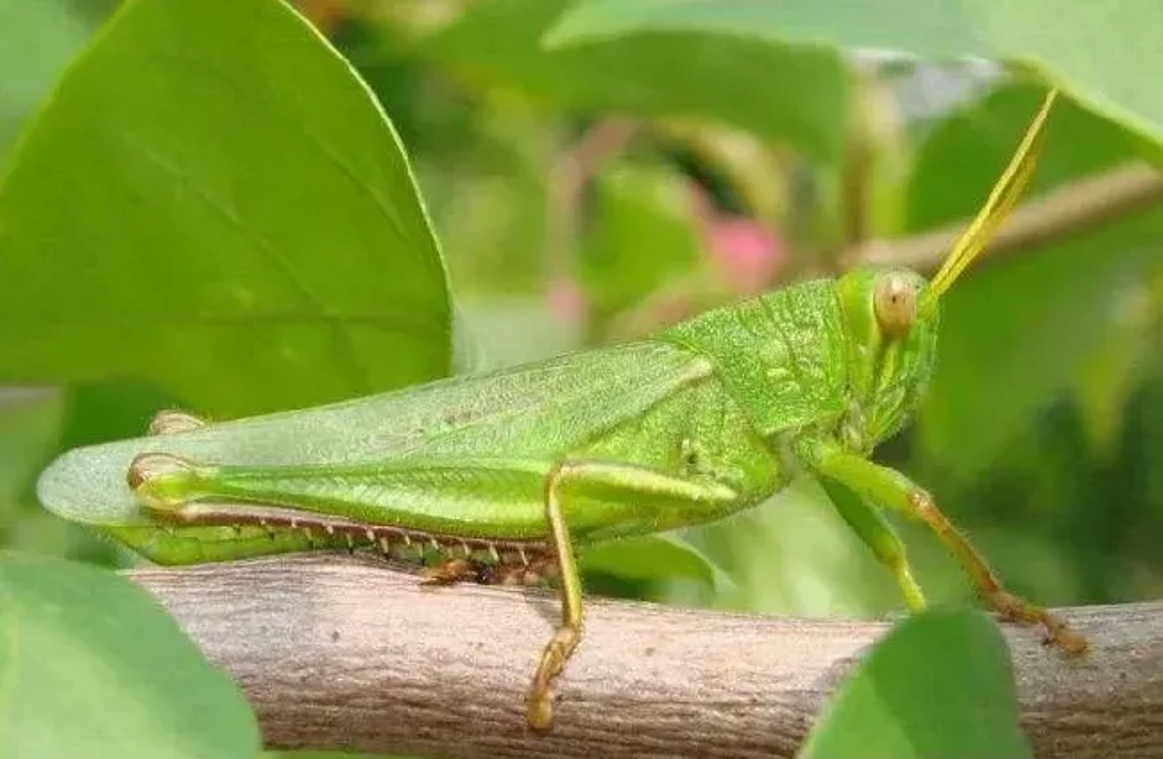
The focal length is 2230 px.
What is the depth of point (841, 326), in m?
0.154
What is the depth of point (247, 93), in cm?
13.8
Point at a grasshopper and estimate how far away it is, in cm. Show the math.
Pixel: (575, 448)
Opposite edges: (52, 505), (925, 383)
Size in pixels = sqrt((925 - 52)^2 + (505 - 383)^2) = 881 px
Real size ≈ 5.8 cm
Depth = focal length * real size / size in pixels = 2230 * 5.8 / 881 = 14.7 cm
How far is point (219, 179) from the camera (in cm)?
14.4
